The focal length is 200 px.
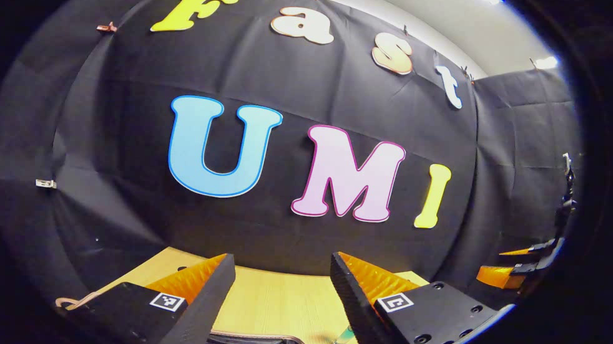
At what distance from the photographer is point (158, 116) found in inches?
18.97

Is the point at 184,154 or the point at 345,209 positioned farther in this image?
the point at 345,209

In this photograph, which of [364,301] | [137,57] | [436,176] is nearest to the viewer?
[364,301]

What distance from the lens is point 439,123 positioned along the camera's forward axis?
0.72 m

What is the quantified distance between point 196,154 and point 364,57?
0.72 metres

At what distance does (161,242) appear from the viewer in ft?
1.89

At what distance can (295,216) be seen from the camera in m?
0.62

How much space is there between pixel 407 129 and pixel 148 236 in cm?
108.1

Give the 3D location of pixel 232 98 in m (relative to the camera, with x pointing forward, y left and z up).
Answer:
(0.540, 0.218, 0.251)

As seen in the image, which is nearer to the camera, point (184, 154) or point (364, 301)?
point (364, 301)

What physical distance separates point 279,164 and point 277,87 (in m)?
0.27

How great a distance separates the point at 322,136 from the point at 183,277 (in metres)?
0.57

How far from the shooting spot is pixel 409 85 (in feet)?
2.24

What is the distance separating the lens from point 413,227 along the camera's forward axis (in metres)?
0.71

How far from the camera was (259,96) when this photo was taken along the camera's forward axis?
0.56 meters

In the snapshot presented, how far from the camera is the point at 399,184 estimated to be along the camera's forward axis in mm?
683

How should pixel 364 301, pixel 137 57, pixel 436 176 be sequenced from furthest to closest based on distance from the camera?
1. pixel 436 176
2. pixel 137 57
3. pixel 364 301

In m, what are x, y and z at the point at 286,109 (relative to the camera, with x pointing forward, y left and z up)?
(0.585, 0.057, 0.215)

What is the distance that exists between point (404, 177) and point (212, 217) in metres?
0.68

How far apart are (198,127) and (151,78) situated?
29.0 cm

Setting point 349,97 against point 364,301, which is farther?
point 349,97

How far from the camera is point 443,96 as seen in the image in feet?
2.37

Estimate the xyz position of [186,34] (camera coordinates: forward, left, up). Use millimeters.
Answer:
(456, 414, 558)
